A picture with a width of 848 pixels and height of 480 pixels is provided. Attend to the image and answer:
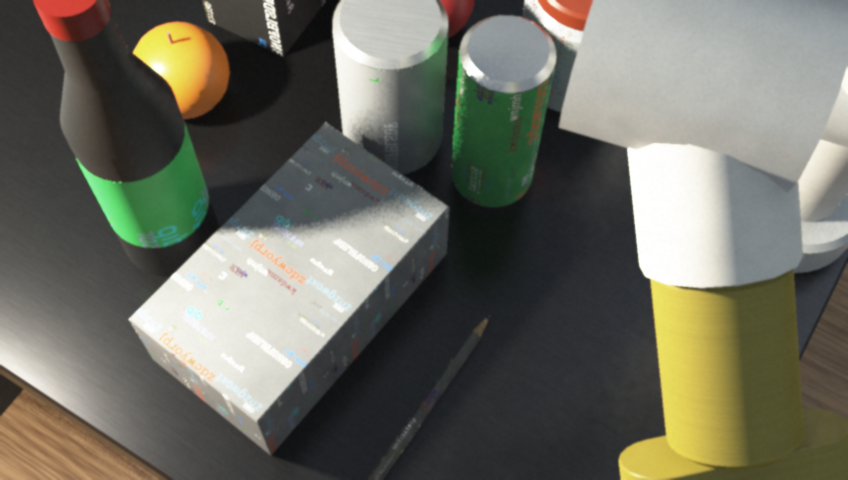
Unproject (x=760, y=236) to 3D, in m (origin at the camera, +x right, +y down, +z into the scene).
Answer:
(0.107, -0.001, 0.333)

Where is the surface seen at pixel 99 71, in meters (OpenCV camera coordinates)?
(-0.152, -0.079, 0.491)

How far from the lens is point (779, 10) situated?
12.17 inches

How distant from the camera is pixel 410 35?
58.9 cm

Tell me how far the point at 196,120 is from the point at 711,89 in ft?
1.518

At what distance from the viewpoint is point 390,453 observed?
596 millimetres

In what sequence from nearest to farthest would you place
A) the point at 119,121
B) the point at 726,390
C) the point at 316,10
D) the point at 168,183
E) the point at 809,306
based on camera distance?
the point at 726,390 < the point at 119,121 < the point at 168,183 < the point at 809,306 < the point at 316,10

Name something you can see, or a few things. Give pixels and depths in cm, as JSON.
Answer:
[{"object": "can", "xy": [500, 108], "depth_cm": 57.6}, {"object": "bottle", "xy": [129, 139], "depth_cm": 52.5}]

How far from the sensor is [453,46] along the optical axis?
29.08 inches

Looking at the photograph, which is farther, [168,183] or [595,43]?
[168,183]

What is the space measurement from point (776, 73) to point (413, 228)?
31.6 centimetres

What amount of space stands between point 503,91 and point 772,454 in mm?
268

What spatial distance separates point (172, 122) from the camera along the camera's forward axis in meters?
0.541

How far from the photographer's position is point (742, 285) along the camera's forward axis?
1.117 feet

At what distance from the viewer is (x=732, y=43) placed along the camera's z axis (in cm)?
30.9

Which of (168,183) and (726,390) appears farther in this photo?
(168,183)

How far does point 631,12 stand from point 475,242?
362 mm

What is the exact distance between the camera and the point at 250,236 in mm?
597
